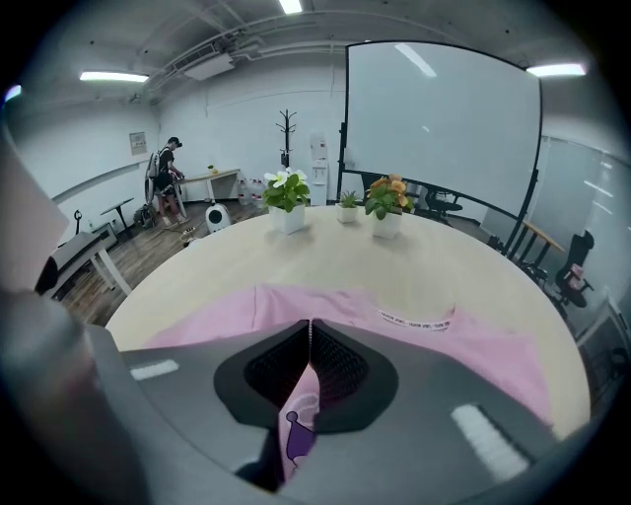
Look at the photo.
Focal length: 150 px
The spot at (385, 228) lies at roughly 32.1 centimeters from the camera.
The spot at (242, 174) lies at roughly 274.4 centimeters from the camera.
The spot at (186, 275) lies at roughly 22.4 centimeters from the camera.
